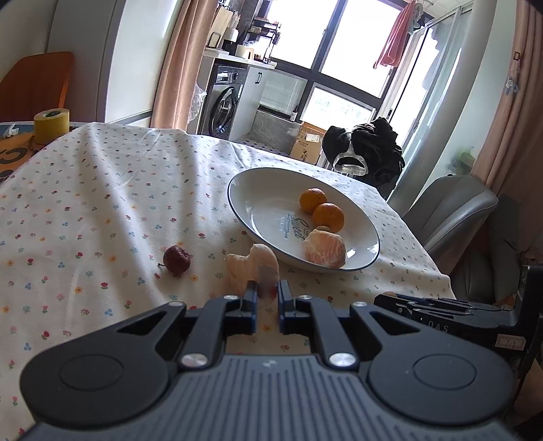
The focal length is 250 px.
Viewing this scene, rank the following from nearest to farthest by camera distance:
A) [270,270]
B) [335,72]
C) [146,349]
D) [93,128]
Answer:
1. [146,349]
2. [270,270]
3. [93,128]
4. [335,72]

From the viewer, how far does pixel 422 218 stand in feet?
3.739

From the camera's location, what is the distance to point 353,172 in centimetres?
122.9

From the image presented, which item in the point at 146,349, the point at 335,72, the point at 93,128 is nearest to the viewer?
the point at 146,349

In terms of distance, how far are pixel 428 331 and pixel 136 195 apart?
1.064ft

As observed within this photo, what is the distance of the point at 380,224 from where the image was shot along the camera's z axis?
44.2 centimetres

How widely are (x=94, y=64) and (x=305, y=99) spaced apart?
237.5 cm

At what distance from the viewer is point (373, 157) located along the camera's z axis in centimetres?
115.3

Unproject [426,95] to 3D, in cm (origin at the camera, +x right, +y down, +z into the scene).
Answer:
(101.0, -83.6, 122.4)

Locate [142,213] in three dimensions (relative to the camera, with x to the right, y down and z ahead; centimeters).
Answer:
(-14.8, -1.5, 27.0)

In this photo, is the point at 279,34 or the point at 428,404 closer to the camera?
the point at 428,404

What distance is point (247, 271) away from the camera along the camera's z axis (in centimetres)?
14.3

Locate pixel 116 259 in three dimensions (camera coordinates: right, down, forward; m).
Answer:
(-0.143, 0.031, 0.205)

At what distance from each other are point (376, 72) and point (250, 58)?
4.660ft

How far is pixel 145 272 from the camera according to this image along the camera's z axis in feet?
0.654

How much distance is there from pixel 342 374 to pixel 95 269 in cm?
22.4

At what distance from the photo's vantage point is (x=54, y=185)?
0.244 meters

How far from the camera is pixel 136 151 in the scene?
377 mm

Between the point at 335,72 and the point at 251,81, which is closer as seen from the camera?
the point at 251,81

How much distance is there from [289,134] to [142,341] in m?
2.896

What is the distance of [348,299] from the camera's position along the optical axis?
266 millimetres

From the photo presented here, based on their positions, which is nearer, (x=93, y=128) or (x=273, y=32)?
(x=93, y=128)

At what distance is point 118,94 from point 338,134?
41.71 inches
